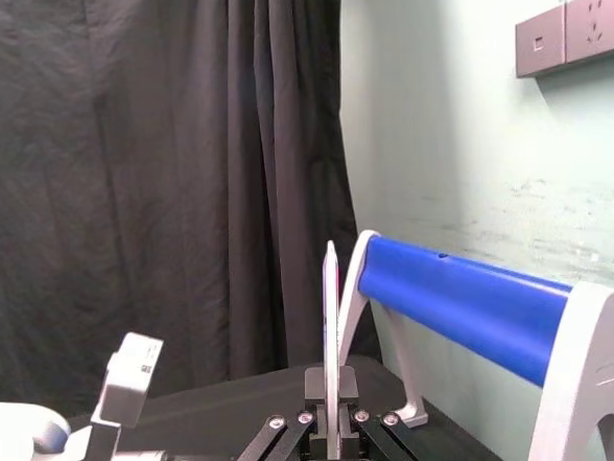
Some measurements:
Tell me if the spot at 427,213 is farther away than the spot at 525,363.
[A] Yes
[B] No
A

How far does the spot at 263,222 lie from the point of view of this shot?
[A] 55.4 centimetres
[B] 101.4 centimetres
[C] 30.2 centimetres
B

Can you estimate how far the spot at 12,12 is from the spot at 613,50?
[A] 61.5 centimetres
[B] 130.5 centimetres
B

Which one's further back, the spot at 613,50 or the spot at 320,307?
[A] the spot at 613,50
[B] the spot at 320,307
B

distance from camera to the spot at 12,12?
[A] 66.7 centimetres
[B] 104.3 centimetres
B

